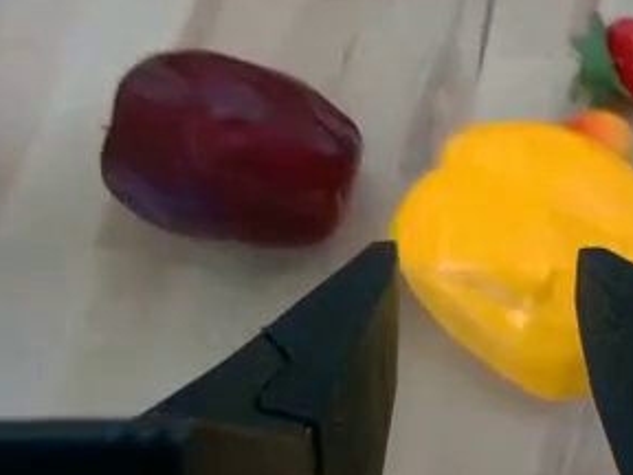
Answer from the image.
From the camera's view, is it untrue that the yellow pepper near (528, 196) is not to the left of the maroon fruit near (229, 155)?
no
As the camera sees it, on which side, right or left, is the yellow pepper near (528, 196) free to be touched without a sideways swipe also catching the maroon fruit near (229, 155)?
right
